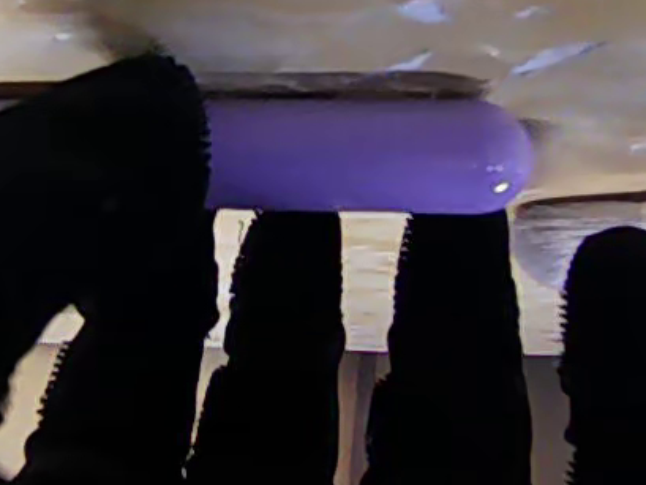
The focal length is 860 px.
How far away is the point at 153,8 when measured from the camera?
91 millimetres

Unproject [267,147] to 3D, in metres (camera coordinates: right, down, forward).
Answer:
(-0.007, -0.012, 0.109)

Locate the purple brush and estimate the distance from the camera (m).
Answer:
(359, 155), 0.110 m

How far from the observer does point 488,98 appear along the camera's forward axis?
11.4 centimetres

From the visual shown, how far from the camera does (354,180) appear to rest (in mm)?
111

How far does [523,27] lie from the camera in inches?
3.90

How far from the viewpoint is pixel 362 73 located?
106 millimetres

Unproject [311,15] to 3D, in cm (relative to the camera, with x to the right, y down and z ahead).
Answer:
(-0.1, -2.5, 9.4)

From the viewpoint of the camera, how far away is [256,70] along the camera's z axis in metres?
0.105

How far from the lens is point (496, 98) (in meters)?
0.115

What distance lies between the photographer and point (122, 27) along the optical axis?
0.313 ft
